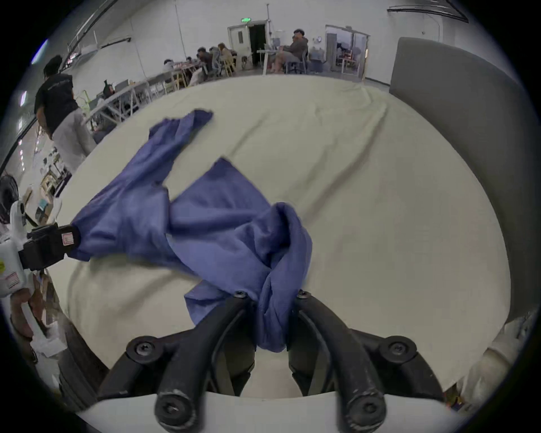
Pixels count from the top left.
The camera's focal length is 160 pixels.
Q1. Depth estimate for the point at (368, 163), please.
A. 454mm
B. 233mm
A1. B.

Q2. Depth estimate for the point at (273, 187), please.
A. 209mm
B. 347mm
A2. A.

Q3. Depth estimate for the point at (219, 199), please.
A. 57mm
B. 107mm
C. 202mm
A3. C.

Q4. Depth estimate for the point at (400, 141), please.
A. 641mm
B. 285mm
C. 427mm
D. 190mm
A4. B.

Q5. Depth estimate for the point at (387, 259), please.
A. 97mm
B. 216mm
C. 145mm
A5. C.

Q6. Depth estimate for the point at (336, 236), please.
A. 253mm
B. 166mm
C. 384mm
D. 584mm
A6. B.

